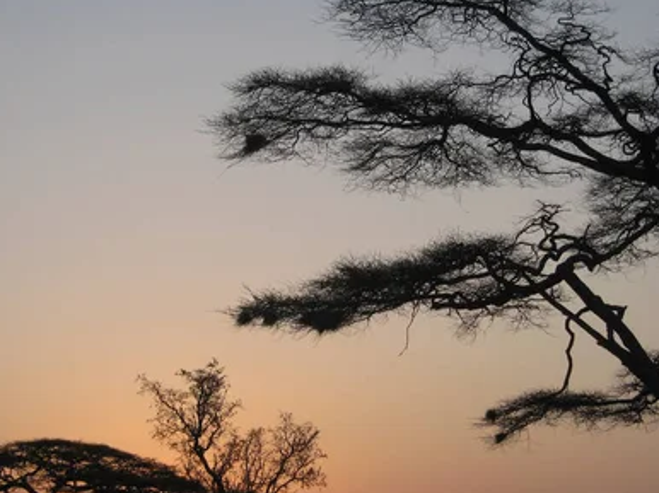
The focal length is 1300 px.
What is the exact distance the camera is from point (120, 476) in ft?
101

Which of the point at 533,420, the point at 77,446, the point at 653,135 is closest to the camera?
the point at 653,135

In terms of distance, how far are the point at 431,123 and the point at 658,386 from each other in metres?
3.19

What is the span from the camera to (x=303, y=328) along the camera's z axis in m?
11.8

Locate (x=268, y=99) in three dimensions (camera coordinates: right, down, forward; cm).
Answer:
(-56, -135, 1194)

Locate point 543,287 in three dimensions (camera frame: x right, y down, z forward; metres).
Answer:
(1.99, 0.38, 12.08)

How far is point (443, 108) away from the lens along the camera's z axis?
11907 millimetres

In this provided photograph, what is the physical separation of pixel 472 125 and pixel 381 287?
1702mm

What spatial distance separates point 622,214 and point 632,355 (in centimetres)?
156

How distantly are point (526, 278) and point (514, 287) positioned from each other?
0.24 meters

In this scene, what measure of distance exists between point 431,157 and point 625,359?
2609 millimetres

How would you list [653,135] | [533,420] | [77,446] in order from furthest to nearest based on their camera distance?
[77,446], [533,420], [653,135]

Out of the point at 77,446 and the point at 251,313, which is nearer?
the point at 251,313

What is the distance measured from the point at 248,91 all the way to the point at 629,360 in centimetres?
433

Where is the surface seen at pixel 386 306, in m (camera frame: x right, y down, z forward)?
(0.52, 0.54, 11.80)

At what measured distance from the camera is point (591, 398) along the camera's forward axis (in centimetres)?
1452

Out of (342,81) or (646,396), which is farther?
(646,396)

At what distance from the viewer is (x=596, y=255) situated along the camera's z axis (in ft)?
40.6

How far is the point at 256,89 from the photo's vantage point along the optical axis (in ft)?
39.1

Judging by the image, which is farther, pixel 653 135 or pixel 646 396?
pixel 646 396

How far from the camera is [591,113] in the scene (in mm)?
12199

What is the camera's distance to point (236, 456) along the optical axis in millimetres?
32140

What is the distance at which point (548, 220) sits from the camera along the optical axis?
12223mm
